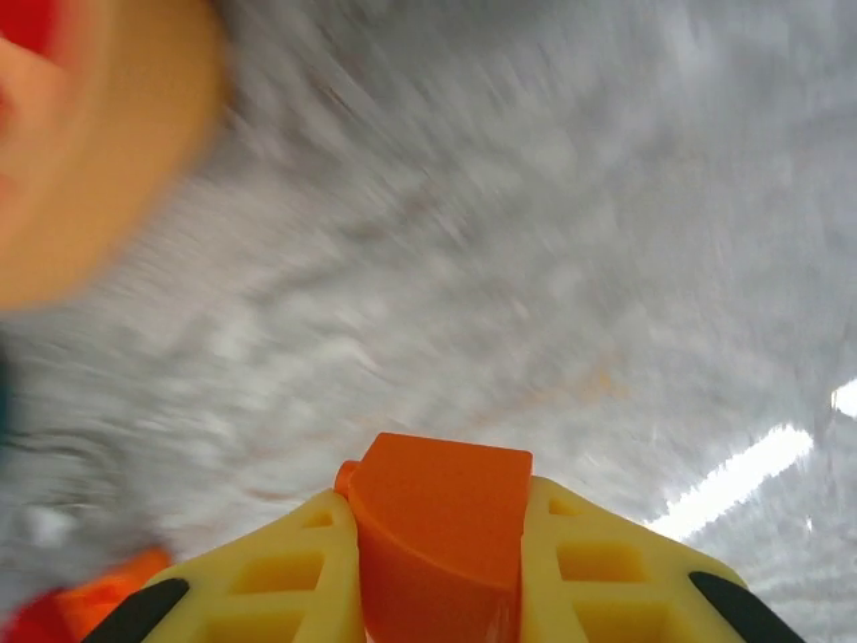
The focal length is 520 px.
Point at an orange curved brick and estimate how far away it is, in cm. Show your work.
Location: (438, 505)
Endpoints: (359, 536), (520, 549)
Size in the image = √((520 - 359)² + (549 - 536)²) = 162 px
Physical size ≈ 2.3 cm
Distance = focal length · physical size / size in the image = 520 · 2.3 / 162 = 7.4 cm
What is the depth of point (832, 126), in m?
0.136
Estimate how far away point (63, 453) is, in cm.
22.0
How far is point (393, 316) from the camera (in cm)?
17.4
